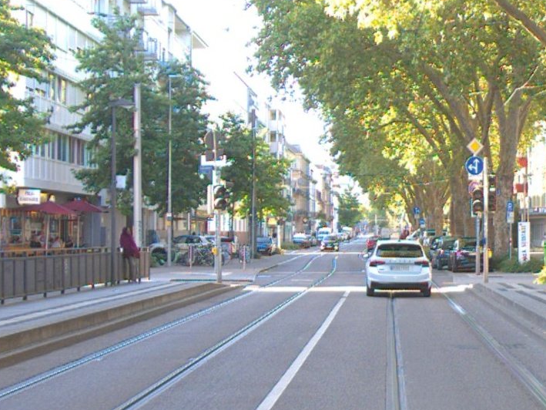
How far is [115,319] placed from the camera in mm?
21573

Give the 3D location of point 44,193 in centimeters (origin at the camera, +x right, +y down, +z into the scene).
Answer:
(-1121, -54, 6330)

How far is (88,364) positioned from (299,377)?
129 inches

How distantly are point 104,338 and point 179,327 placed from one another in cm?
229

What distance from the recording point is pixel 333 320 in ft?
73.9

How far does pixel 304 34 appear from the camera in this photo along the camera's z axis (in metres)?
51.1

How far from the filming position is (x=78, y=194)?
6929 centimetres

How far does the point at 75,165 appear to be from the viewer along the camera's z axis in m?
65.6

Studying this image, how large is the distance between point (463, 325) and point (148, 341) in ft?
19.0

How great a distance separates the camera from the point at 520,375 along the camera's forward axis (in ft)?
44.9

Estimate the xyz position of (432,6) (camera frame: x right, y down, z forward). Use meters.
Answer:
(6.04, -7.17, 46.93)

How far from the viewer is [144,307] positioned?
2428 centimetres

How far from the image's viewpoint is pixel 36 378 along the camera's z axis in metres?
14.0

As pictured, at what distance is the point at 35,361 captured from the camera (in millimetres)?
15665

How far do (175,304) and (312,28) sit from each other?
26.1 metres

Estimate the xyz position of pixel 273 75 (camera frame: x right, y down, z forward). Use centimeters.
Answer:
(3, -637, 6469)
